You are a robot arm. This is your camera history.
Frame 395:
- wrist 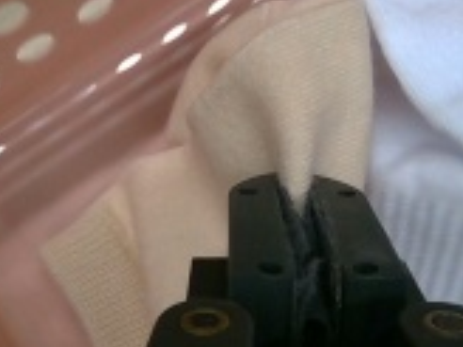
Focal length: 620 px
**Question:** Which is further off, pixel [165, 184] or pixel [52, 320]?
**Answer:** pixel [52, 320]

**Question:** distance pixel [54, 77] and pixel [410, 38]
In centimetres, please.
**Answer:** 8.0

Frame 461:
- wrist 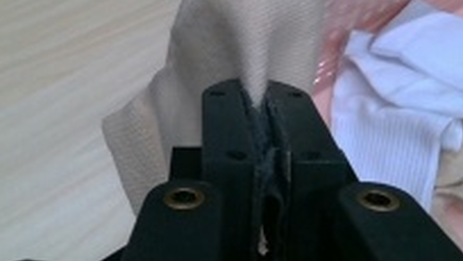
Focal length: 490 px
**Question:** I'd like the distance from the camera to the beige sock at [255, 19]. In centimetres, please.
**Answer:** 11.3

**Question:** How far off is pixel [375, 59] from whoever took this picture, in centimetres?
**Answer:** 34.3

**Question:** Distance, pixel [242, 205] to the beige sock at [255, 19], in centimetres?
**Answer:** 4.9

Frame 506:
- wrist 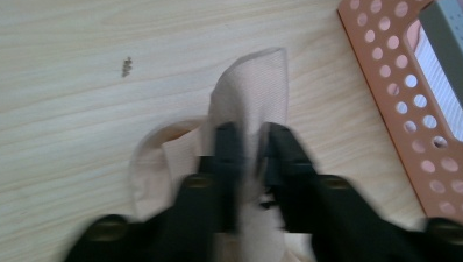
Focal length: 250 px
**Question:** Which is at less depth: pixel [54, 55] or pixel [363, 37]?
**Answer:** pixel [54, 55]

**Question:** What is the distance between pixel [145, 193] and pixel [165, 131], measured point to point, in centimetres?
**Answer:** 4.4

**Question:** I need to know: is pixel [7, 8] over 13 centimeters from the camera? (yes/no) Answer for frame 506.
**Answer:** yes

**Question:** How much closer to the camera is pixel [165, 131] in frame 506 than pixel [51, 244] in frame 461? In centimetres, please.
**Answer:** 14.2

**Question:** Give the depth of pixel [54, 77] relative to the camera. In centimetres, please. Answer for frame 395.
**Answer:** 14.4

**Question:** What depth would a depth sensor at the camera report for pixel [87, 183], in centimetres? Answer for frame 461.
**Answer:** 33.3

